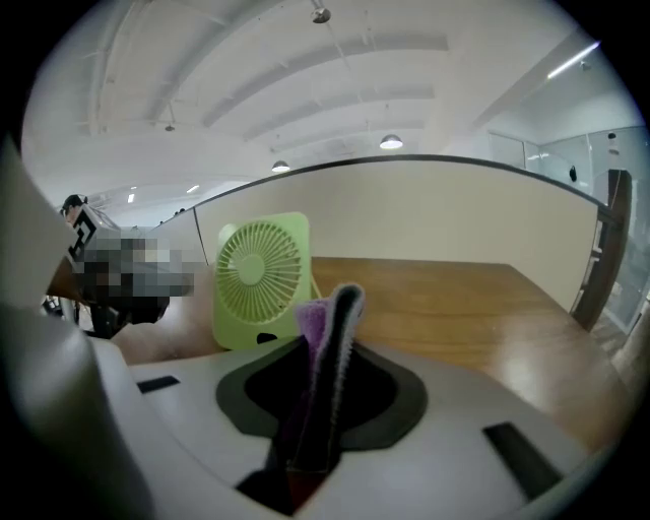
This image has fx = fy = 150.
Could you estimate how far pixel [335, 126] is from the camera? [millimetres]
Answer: around 3594 mm
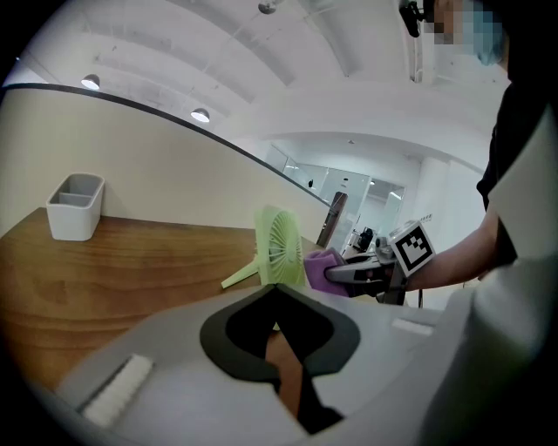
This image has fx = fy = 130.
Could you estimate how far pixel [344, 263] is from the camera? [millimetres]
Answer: around 241 mm
